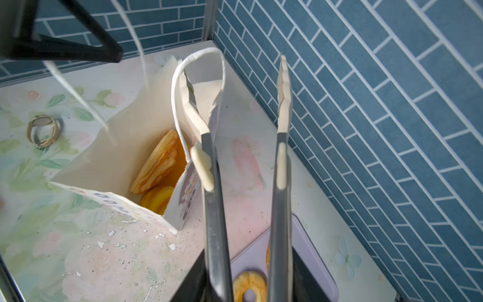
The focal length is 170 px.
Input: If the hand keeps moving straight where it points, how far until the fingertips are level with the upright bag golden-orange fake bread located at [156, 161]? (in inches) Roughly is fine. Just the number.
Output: 9
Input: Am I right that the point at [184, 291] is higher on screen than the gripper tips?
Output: no
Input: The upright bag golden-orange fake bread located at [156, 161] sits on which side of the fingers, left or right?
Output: left
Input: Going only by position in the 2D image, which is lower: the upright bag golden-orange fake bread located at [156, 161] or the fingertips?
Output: the fingertips
